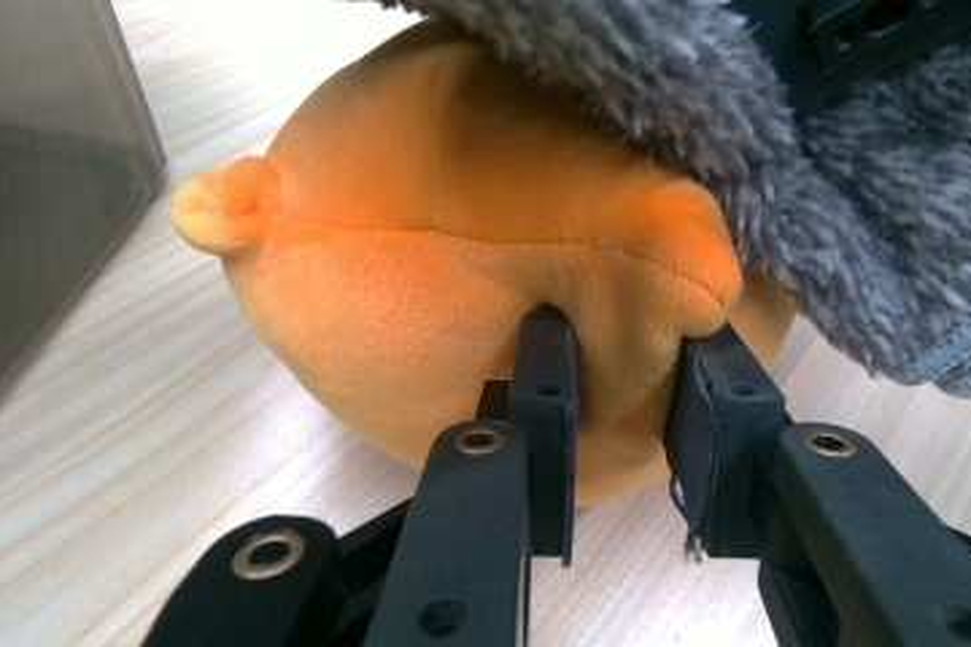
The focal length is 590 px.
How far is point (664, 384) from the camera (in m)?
0.09
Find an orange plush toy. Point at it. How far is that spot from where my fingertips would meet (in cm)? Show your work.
Where the fingertips would meet: pixel (619, 362), depth ≈ 11.4 cm
Orange plush toy: pixel (457, 324), depth ≈ 9.7 cm
Forward = object depth - fingertip depth = 9.7 - 11.4 = -1.7 cm
Right of the fingertips ≈ -2.8 cm
Down from the fingertips ≈ -0.7 cm
Distance = √(forward² + right² + down²) = √((-1.7)² + (-2.8)² + (-0.7)²) = 3.3 cm
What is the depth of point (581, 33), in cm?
7.9
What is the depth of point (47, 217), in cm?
16.5
